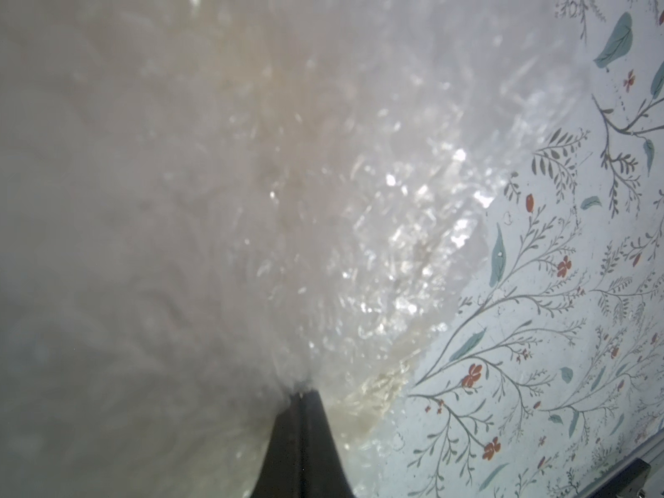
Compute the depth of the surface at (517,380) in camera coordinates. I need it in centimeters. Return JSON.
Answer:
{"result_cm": 18.9}
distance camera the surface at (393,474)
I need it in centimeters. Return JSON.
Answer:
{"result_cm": 15.6}
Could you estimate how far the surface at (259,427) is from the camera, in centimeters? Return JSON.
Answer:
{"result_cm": 9.5}
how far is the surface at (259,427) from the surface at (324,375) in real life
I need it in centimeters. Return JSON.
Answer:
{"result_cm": 2.7}
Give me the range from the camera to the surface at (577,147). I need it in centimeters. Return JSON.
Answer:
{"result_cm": 15.5}
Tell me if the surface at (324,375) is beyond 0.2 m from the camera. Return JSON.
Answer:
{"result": false}
